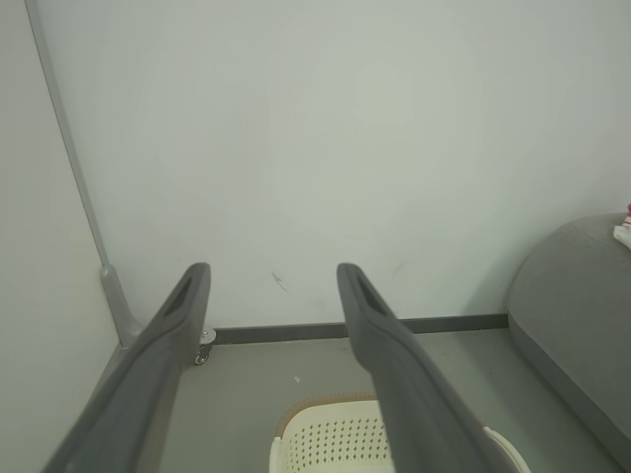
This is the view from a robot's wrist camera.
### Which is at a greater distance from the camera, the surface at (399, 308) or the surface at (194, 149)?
the surface at (399, 308)

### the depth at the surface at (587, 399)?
56.9 centimeters

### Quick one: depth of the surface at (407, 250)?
70.0 centimeters

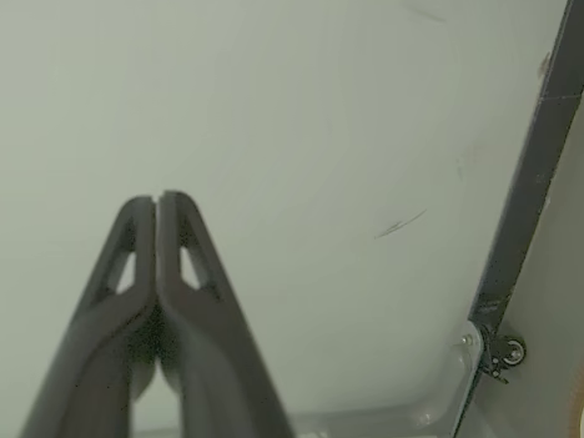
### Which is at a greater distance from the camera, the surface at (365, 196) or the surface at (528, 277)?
the surface at (528, 277)

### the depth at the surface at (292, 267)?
77.4 centimeters

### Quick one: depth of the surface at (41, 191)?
60.6 centimeters

